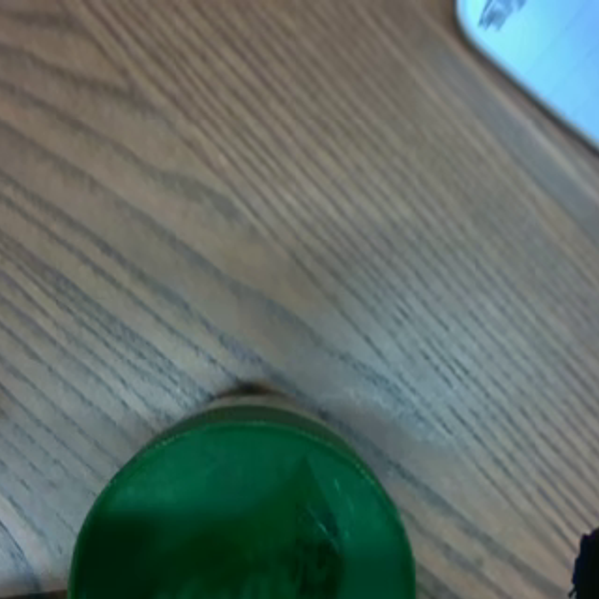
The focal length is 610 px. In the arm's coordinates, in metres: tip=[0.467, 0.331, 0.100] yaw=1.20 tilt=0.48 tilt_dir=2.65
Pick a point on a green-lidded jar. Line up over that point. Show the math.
Green-lidded jar: at (244, 571)
Going straight down, the gripper lands at: (283, 525)
Error right in the picture ≈ -0.008 m
Error up in the picture ≈ -0.008 m
Picture right, in the arm's axes = (cos(yaw), sin(yaw)) = (cos(1.20), sin(1.20)) = (0.362, 0.932)
Picture up, in the arm's axes = (-sin(yaw), cos(yaw)) = (-0.932, 0.362)
Move = error right * picture right + error up * picture up = -0.008 * (0.362, 0.932) + (-0.008) * (-0.932, 0.362) = (0.005, -0.010) m
Goal = tip + move = (0.467, 0.331) + (0.005, -0.010) = (0.472, 0.321) m
Distance to move = sqrt(0.005^2 + (-0.010)^2) = 0.011 m
Lined up to begin with (within 0.02 m)? 0.011 < 0.02, so yes
